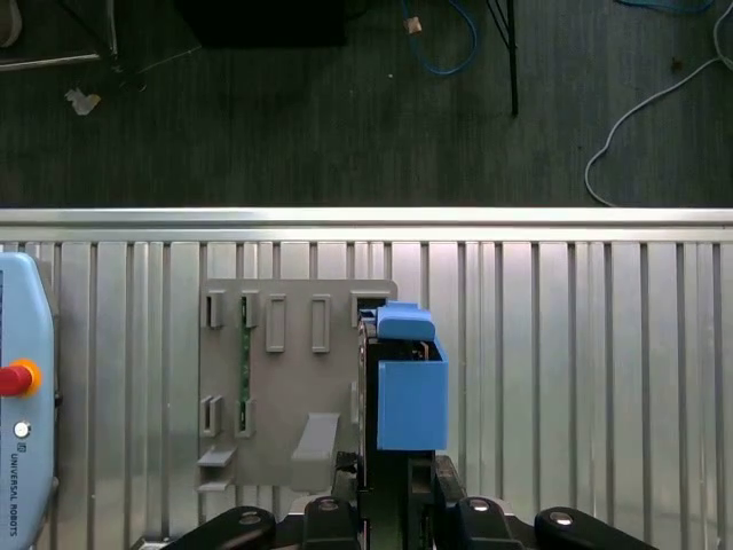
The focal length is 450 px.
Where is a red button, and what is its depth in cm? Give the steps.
Pixel: (16, 378)
Endpoints: (16, 366), (16, 395)
Span in the image = 395 - 366 = 29 px
Real span ≈ 2.8 cm
Distance = focal length · real span / span in the image = 450 · 2.8 / 29 = 43.4 cm
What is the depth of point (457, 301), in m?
0.486
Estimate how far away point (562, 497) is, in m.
0.482
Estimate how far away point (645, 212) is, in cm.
48.5
